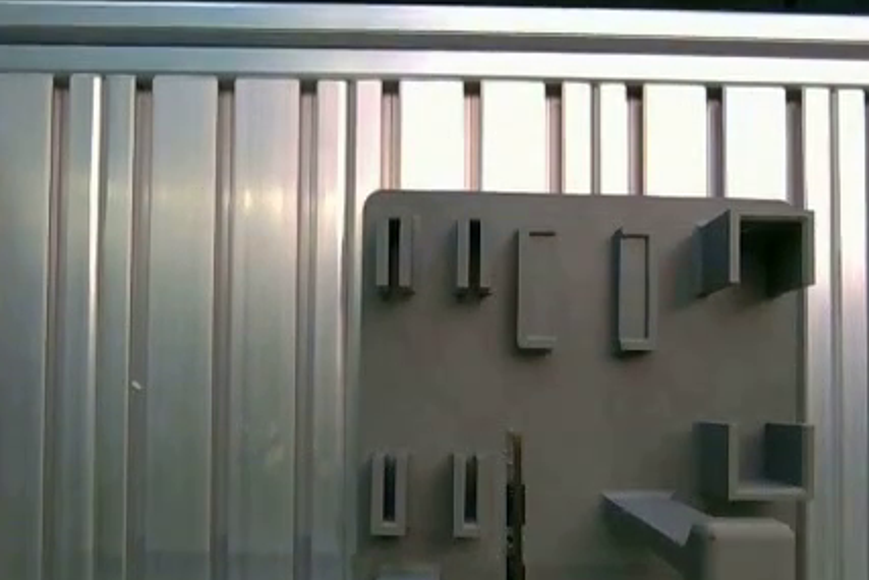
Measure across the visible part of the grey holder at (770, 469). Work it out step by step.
True span ≈ 4.9 cm
Edge pixels: (699, 461), (813, 461)
Span in pixels = 813 - 699 = 114 px
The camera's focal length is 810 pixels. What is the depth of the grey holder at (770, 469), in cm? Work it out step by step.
Depth = focal length × true span / span in pixels = 810 × 4.9 / 114 = 34.8 cm
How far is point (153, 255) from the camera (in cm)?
38.3
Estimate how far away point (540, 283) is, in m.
0.373
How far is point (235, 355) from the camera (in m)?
0.383
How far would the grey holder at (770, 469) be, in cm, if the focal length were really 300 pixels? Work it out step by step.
Depth = focal length × true span / span in pixels = 300 × 4.9 / 114 = 12.9 cm
